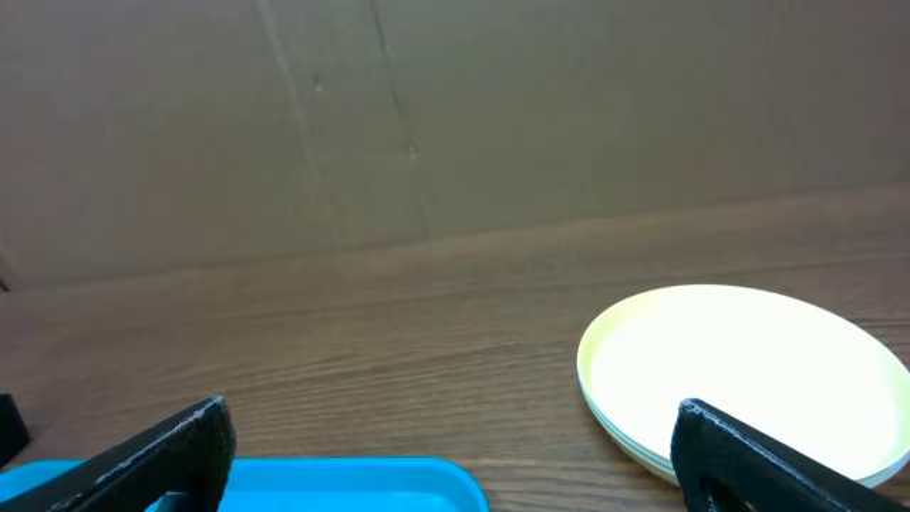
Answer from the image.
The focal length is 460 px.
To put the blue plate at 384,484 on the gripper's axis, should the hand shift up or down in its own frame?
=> Down
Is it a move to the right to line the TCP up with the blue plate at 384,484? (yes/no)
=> No
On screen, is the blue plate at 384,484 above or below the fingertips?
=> Below
